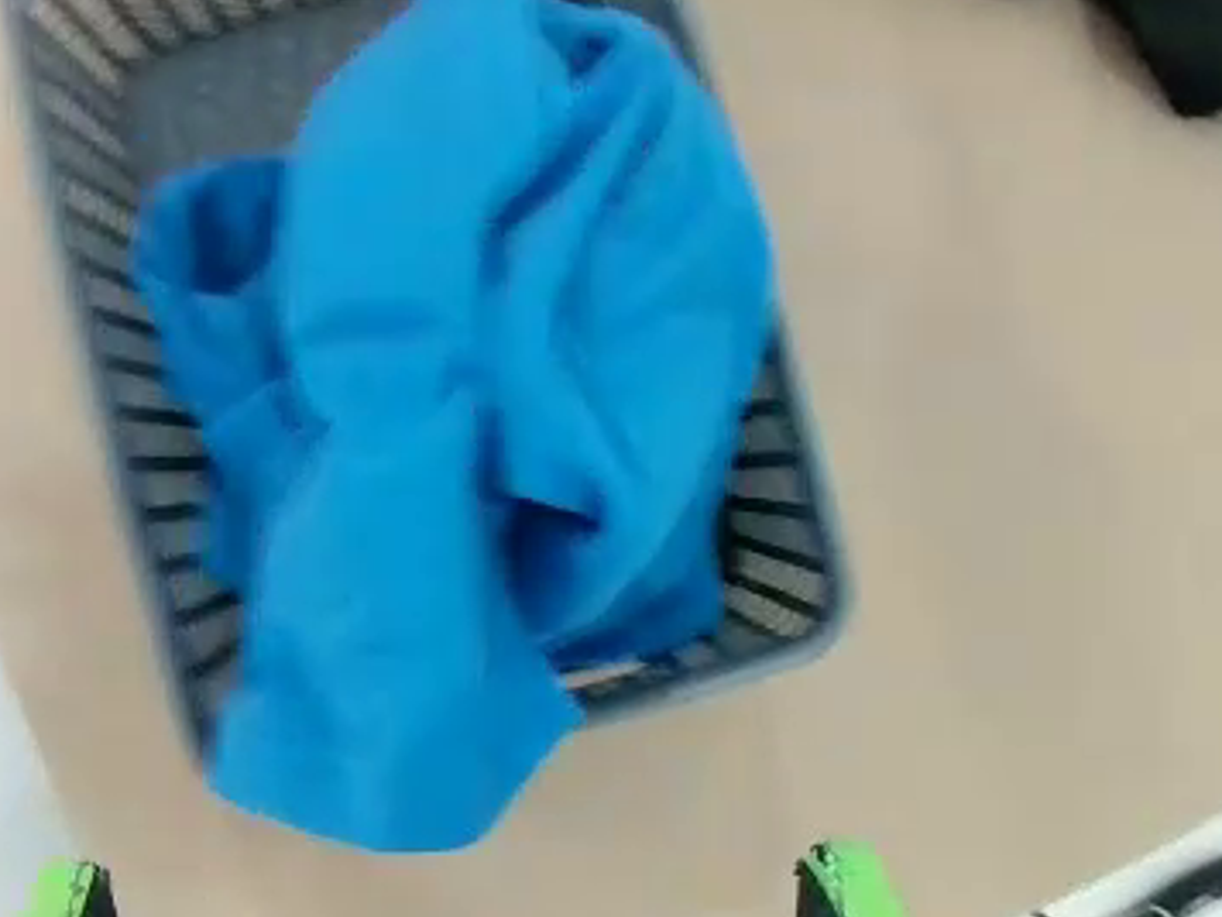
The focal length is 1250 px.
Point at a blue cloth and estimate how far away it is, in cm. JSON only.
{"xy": [468, 327], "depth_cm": 29.1}
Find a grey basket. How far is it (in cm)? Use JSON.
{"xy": [183, 18], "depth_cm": 46.0}
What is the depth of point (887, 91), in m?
0.506
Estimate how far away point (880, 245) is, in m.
0.511
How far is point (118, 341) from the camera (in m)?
0.416
